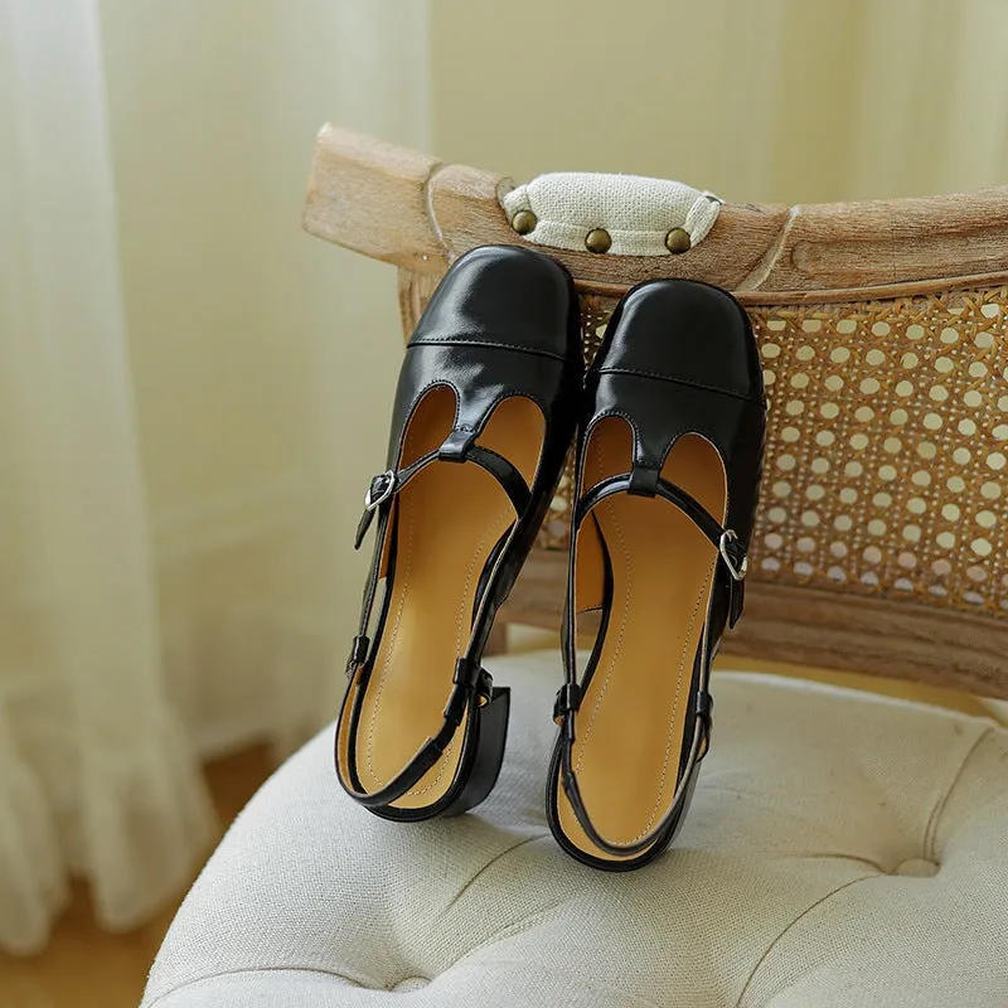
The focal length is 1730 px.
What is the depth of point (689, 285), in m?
0.678
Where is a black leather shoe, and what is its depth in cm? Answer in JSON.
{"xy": [653, 562], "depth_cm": 71.0}
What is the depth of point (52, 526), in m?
0.851
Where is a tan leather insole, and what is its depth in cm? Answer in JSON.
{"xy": [641, 640], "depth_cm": 70.5}
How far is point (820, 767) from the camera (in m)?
0.685
